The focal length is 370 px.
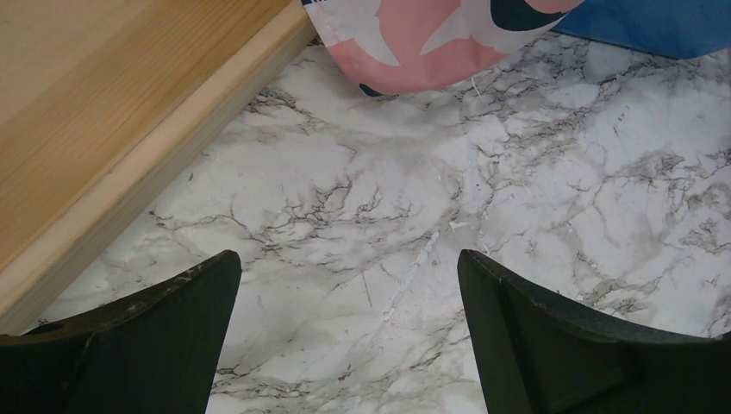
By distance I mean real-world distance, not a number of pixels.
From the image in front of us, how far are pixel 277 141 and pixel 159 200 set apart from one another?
9.5 cm

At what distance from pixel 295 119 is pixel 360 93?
6.2cm

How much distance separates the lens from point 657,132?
428mm

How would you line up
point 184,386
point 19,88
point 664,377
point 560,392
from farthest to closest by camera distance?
point 19,88, point 184,386, point 560,392, point 664,377

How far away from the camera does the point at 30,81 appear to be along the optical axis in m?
0.242

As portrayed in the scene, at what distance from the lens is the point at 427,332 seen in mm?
313

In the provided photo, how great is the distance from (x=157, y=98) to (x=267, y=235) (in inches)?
4.93

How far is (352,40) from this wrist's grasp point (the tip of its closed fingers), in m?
0.160

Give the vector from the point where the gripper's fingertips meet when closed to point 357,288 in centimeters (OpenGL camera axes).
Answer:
(-0.2, -4.3, -14.9)

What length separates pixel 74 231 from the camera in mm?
199

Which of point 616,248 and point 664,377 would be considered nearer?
point 664,377

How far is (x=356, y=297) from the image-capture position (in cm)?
29.7

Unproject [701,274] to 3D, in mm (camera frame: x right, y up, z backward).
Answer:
(384, -73, -425)

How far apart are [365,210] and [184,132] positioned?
0.145m

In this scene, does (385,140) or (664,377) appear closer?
(664,377)

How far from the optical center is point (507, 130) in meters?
0.361

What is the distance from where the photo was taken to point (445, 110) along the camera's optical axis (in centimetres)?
34.2

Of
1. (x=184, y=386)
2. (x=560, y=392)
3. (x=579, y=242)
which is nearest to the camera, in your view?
(x=560, y=392)

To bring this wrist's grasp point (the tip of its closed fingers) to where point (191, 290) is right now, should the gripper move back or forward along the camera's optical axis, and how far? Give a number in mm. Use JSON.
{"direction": "back", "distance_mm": 43}

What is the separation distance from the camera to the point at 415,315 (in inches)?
12.25

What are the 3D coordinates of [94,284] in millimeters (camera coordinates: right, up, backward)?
(-182, -48, -244)

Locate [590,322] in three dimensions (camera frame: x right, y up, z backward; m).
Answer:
(0.046, -0.023, -0.078)

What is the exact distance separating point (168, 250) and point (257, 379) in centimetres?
11.2

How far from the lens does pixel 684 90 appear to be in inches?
17.75

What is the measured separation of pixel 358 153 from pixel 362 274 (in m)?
0.099

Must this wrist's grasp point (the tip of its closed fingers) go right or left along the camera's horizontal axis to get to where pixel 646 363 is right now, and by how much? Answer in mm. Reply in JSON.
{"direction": "right", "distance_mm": 46}

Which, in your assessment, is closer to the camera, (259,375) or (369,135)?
(259,375)
